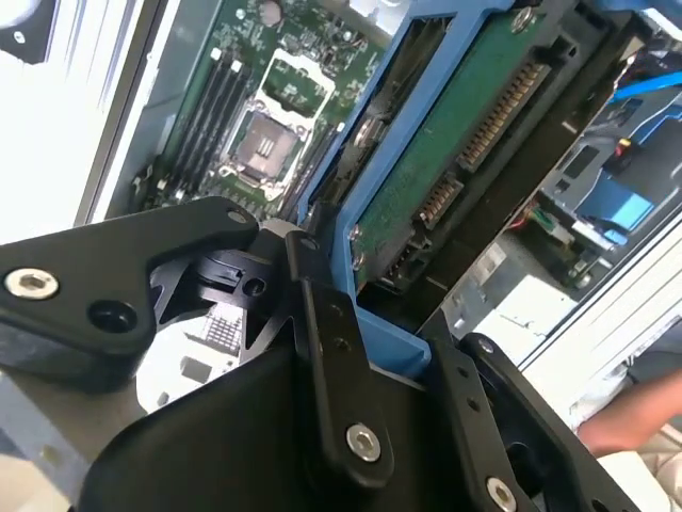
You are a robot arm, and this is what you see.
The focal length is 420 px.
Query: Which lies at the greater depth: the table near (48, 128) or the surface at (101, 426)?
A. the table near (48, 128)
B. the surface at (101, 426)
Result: A
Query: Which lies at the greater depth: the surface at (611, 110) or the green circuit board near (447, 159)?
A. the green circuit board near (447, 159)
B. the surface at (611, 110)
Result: B
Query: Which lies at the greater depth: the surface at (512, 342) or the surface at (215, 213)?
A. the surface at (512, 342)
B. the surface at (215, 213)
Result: A
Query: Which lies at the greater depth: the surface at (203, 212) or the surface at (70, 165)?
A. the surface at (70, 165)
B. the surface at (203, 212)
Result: A
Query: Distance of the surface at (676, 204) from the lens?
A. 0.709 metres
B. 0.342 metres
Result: B
